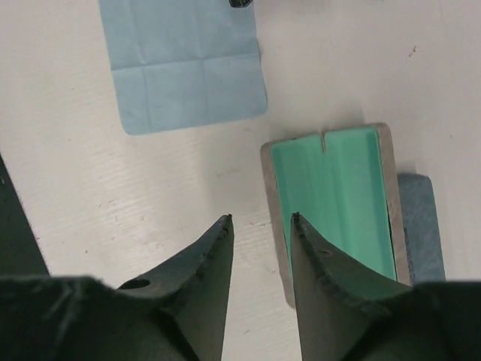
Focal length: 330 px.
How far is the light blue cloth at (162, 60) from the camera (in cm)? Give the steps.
Real span: about 13.8 cm
Edge pixels: (111, 68), (257, 46)
Apparent span = sqrt((257 - 111)^2 + (68 - 46)^2) = 148 px
Depth = focal length * real span / apparent span = 330 * 13.8 / 148 = 30.8 cm
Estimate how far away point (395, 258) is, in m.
0.272
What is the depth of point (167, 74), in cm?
30.4
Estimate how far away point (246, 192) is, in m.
0.327
